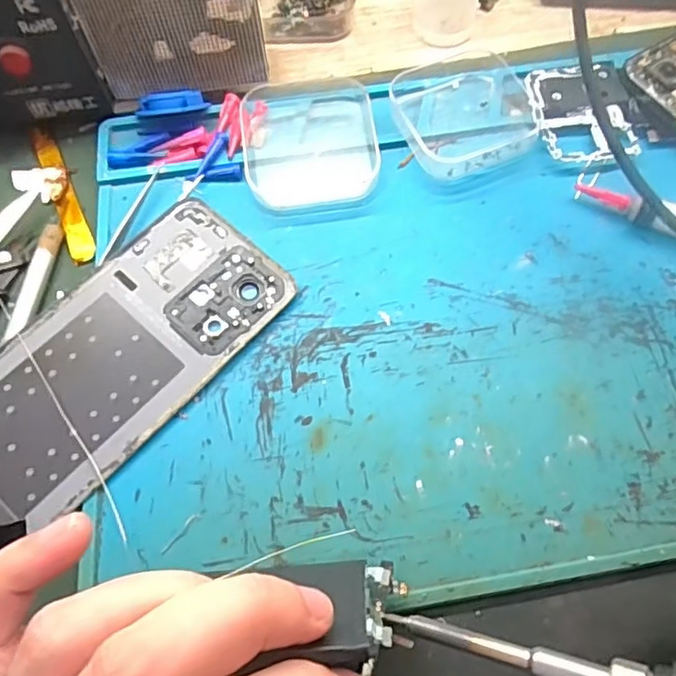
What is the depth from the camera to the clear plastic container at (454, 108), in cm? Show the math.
Edges: (403, 136), (527, 94)
Actual span across the line of sight ~ 6.6 cm
Span in pixels = sqrt((527 - 403)**2 + (136 - 94)**2) = 131 px
Focal length ~ 580 px
Depth = focal length * actual span / span in pixels = 580 * 6.6 / 131 = 29.2 cm
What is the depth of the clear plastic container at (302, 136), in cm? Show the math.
Edges: (242, 144), (379, 145)
Actual span across the line of sight ~ 6.7 cm
Span in pixels = sqrt((379 - 242)**2 + (145 - 144)**2) = 137 px
Depth = focal length * actual span / span in pixels = 580 * 6.7 / 137 = 28.4 cm
